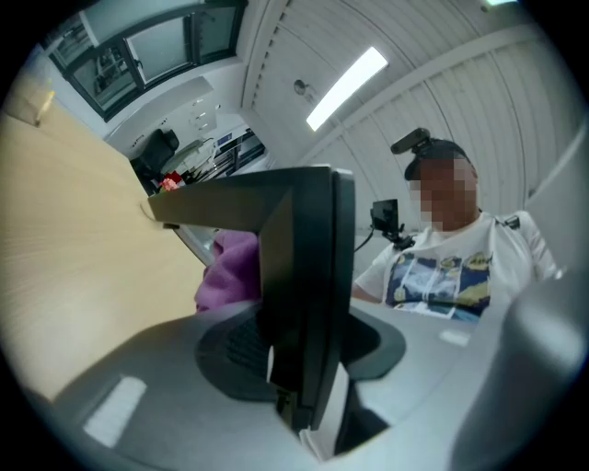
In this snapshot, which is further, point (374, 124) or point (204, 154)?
point (204, 154)

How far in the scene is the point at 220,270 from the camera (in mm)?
109

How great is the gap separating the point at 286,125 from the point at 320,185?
3.000 metres

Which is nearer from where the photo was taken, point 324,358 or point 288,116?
point 324,358

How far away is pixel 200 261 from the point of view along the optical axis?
638 mm

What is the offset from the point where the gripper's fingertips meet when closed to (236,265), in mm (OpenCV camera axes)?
(-60, -24, 5)

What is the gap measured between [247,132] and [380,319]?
16.226ft

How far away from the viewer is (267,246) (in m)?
0.073

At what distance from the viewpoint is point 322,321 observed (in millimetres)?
69

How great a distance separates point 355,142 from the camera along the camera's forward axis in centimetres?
163.4

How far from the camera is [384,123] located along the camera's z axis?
1.203m

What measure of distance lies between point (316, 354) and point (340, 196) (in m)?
0.097

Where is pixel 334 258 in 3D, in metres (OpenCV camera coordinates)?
(0.019, 0.013, 0.067)

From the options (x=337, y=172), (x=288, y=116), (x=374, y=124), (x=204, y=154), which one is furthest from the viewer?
(x=204, y=154)

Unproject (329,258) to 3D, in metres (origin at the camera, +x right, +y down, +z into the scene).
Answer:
(0.016, 0.013, 0.067)

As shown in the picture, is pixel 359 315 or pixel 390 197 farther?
pixel 390 197

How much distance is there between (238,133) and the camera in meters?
3.362

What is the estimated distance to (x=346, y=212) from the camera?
0.221 feet

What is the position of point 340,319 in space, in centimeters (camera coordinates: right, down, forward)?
(2.4, 4.9, 6.8)

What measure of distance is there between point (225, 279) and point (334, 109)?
1.750 m

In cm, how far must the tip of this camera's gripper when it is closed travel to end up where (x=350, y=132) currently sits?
216.4

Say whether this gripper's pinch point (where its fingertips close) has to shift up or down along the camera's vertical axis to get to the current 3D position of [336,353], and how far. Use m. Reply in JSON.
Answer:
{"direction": "down", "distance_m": 0.023}

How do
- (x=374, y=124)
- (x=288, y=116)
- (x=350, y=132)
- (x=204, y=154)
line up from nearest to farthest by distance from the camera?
(x=374, y=124), (x=350, y=132), (x=288, y=116), (x=204, y=154)

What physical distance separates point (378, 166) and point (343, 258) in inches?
85.10

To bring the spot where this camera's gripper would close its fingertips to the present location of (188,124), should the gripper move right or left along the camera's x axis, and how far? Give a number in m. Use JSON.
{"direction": "left", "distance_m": 1.532}

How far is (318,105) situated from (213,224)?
1829 millimetres

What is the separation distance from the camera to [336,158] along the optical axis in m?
2.097
